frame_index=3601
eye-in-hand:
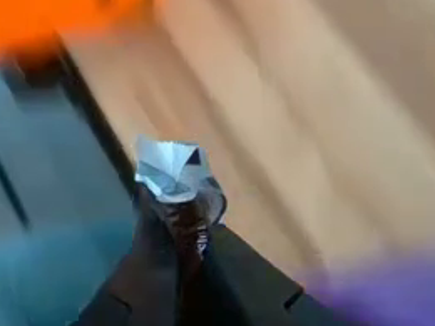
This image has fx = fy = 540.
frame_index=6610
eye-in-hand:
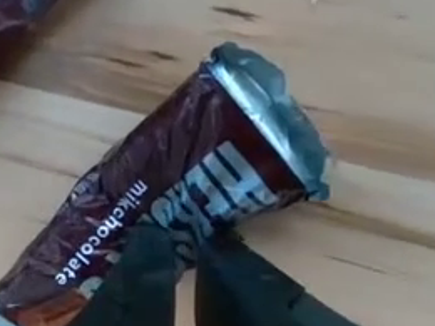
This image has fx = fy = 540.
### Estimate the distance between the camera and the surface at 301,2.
7.5 cm

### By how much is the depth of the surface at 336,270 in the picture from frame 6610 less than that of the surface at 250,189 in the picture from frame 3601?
26.7 cm

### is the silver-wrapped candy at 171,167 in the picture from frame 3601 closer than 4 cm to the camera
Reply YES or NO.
NO

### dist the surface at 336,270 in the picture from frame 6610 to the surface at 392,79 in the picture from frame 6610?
3.1 cm

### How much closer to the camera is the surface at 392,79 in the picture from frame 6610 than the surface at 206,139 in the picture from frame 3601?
29.7 cm

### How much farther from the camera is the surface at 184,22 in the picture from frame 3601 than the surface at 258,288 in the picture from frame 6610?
29.2 cm

